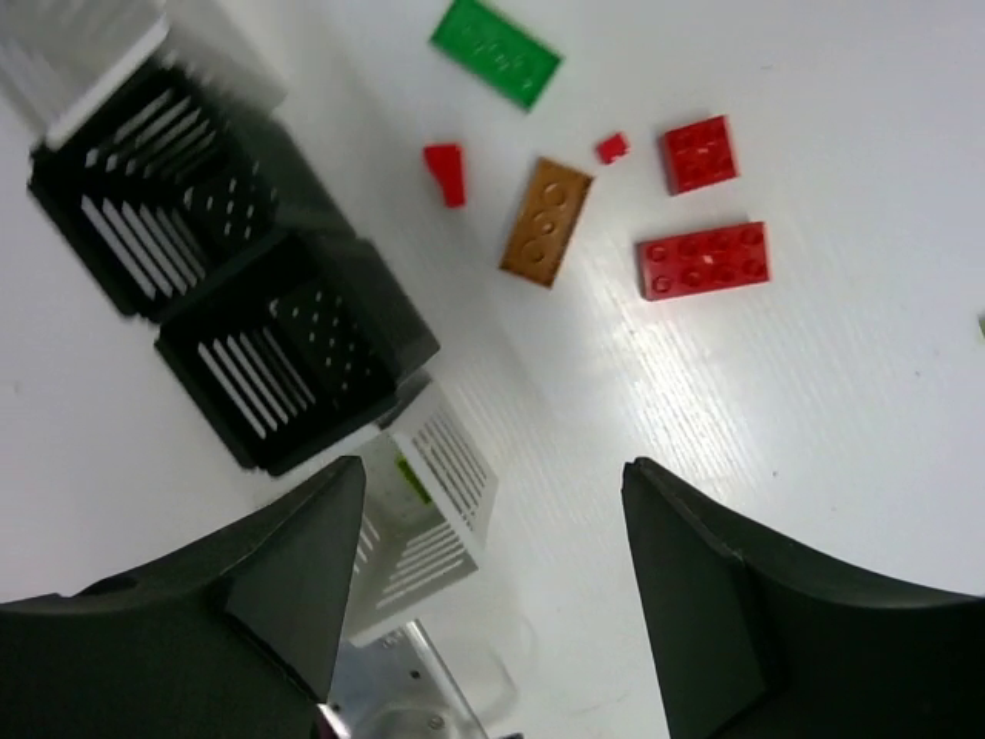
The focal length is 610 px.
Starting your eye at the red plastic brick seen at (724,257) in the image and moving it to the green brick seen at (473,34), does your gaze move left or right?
Left.
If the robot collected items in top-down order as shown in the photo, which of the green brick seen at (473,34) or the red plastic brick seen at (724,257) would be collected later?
The red plastic brick.
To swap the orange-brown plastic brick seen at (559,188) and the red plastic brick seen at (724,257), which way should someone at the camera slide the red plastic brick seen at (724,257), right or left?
Left.
